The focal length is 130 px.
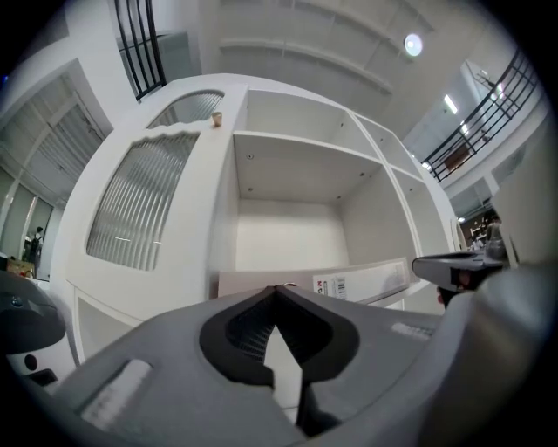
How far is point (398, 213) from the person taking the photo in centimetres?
25.6

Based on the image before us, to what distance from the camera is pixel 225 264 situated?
225 millimetres

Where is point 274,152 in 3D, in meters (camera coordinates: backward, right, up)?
(-0.279, -0.006, 0.159)

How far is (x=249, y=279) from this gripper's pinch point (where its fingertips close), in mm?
53

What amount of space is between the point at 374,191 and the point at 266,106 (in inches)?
19.21

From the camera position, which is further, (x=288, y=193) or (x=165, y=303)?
(x=288, y=193)

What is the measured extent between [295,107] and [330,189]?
13.96 inches

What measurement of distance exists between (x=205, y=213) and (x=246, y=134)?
0.632 feet

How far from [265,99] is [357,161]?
0.40m

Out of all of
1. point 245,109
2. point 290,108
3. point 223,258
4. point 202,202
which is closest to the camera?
point 202,202

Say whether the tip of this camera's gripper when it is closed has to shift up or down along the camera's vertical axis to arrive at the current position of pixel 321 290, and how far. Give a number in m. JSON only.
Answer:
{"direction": "down", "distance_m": 0.032}

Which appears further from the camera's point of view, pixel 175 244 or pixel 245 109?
pixel 245 109

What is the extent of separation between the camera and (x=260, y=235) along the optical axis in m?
0.42

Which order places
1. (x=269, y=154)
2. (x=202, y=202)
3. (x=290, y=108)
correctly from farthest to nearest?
(x=290, y=108) → (x=269, y=154) → (x=202, y=202)

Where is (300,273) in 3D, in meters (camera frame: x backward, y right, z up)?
(-0.154, 0.029, -0.063)

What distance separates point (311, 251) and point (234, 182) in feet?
1.05

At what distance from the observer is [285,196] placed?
45.0cm

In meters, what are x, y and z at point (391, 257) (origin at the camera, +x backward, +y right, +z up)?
(-0.270, 0.293, -0.091)

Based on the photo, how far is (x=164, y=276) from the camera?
11.3 cm

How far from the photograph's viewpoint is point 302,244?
0.43 m

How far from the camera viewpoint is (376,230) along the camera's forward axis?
0.33 metres

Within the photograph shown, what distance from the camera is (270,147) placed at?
0.27 metres

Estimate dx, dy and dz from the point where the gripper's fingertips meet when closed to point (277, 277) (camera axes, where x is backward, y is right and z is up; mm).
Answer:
(-39, -7, -11)

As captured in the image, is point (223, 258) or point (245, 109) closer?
point (223, 258)

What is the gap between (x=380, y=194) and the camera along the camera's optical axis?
309 mm

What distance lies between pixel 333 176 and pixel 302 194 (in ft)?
0.39

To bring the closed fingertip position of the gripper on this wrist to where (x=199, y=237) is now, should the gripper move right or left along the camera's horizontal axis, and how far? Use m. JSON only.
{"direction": "left", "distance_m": 0.095}
